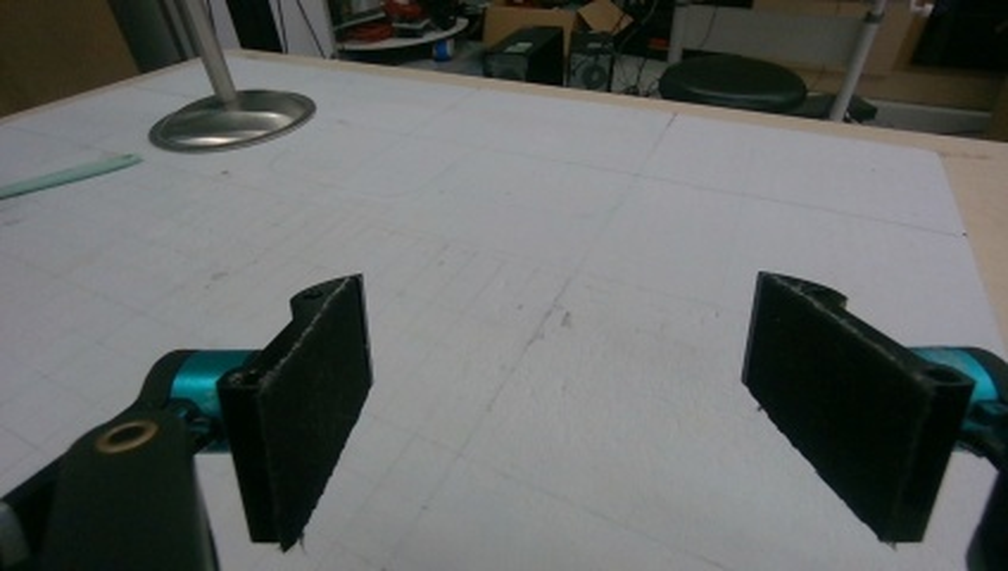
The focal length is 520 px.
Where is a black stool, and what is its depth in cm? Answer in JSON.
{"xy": [731, 79], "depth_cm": 114.6}
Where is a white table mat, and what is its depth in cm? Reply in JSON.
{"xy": [664, 239], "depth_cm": 30.9}
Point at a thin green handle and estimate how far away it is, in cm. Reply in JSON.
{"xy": [65, 177], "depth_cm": 40.3}
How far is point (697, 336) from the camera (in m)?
0.245
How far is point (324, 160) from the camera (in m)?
0.411
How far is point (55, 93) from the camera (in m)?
1.550
